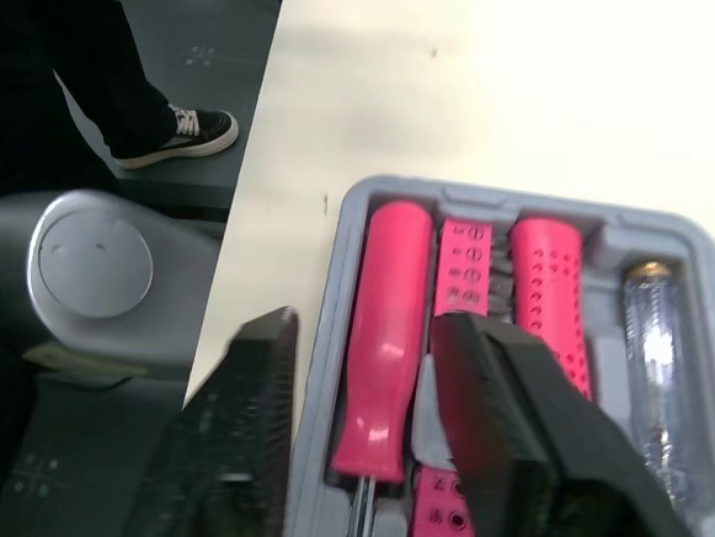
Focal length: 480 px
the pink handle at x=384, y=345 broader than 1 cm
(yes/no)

Yes.

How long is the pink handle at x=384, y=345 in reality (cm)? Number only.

8

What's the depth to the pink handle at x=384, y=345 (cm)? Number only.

14

